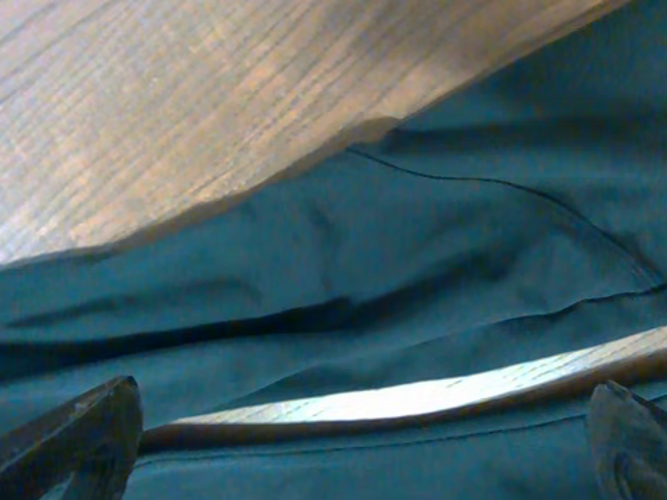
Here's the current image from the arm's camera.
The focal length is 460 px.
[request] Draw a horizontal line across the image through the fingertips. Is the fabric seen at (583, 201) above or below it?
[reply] The fabric seen at (583, 201) appears above the fingertips in the image.
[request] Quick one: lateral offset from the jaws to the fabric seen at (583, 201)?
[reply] Close to 9.2cm right.
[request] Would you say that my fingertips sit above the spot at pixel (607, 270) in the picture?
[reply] No.
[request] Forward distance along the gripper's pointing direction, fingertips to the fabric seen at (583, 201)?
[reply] 11.0cm in the pointing direction.
